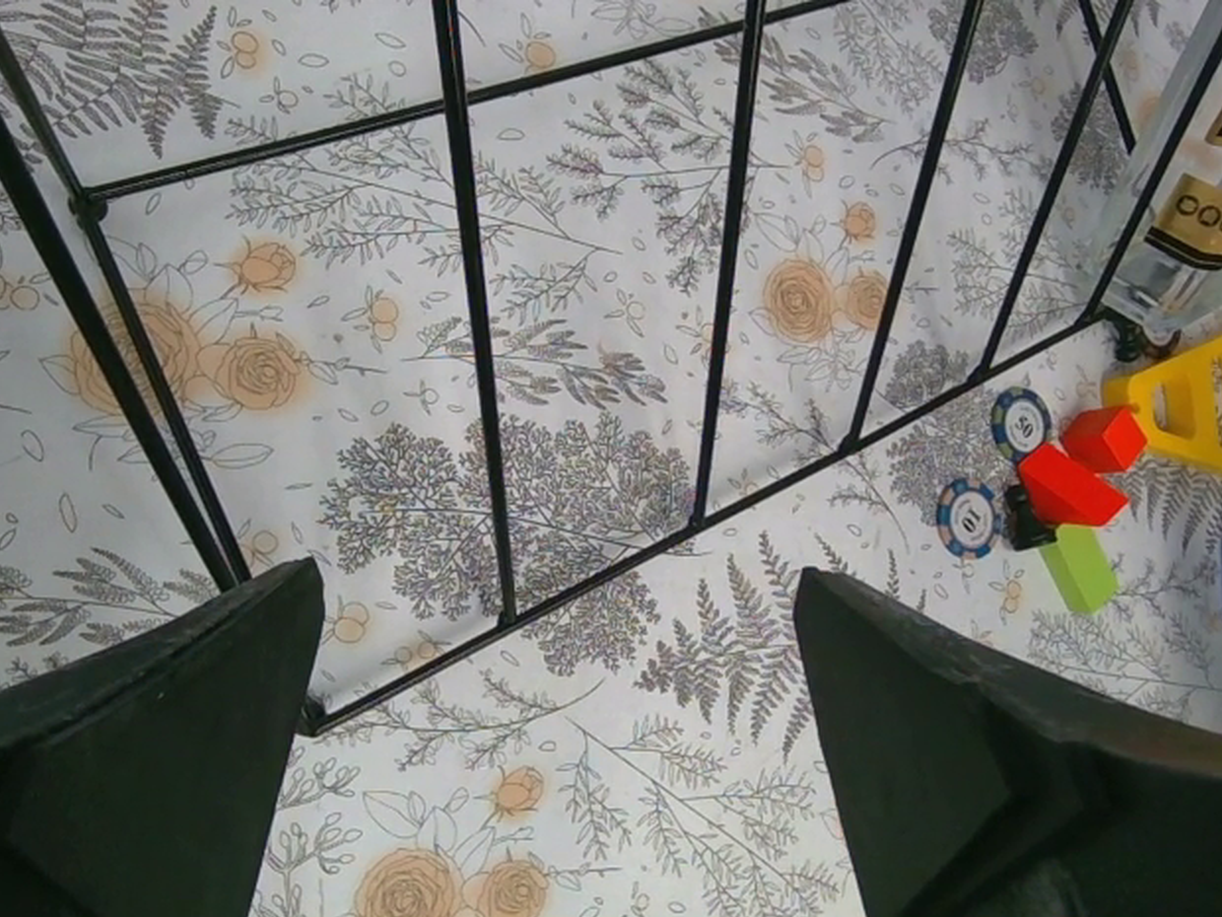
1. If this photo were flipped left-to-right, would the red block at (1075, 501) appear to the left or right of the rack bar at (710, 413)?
left
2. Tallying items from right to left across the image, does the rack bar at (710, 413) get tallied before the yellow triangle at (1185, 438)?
no
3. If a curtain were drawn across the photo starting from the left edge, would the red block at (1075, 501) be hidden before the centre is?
no
